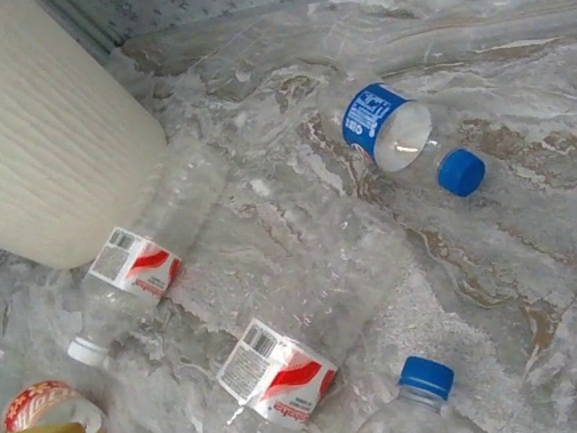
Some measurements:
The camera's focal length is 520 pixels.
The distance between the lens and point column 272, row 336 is 33.3 cm.
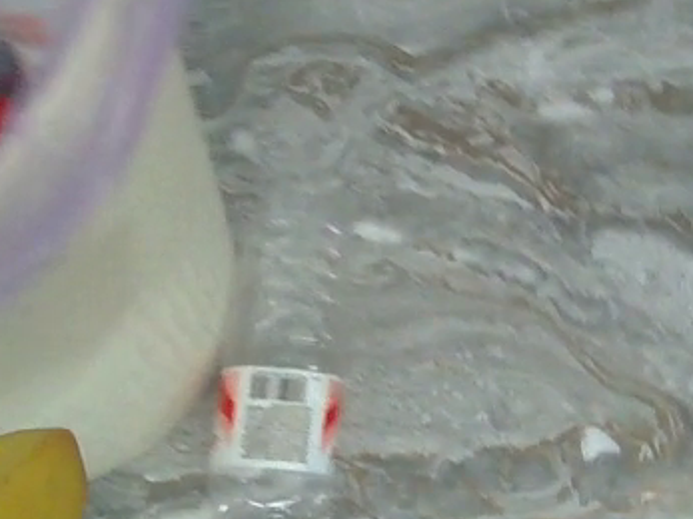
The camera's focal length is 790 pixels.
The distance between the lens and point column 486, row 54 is 54.4 cm.
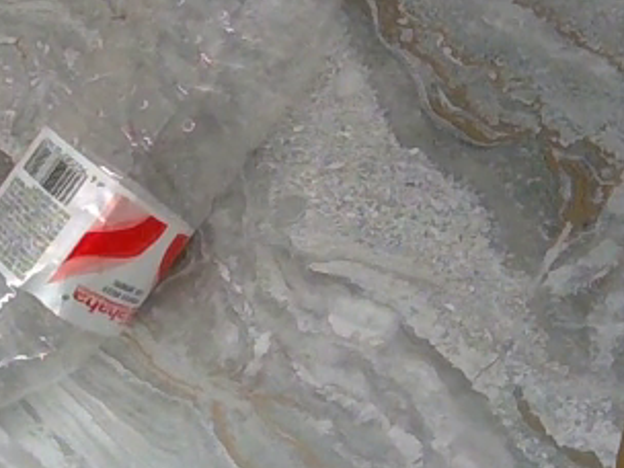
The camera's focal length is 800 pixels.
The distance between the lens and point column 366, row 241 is 29.6 cm.
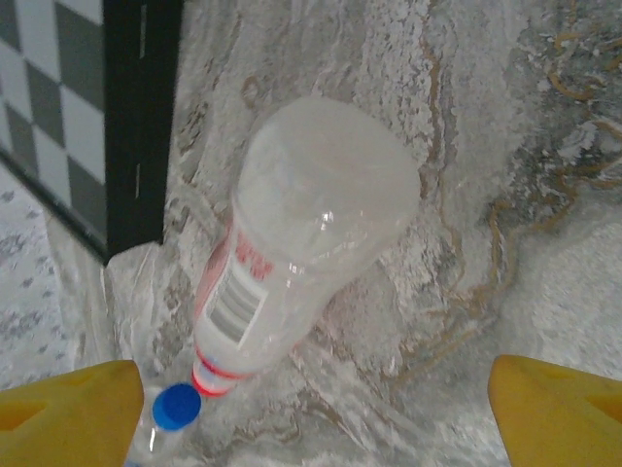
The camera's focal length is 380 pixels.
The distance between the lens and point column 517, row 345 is 14.1 cm.
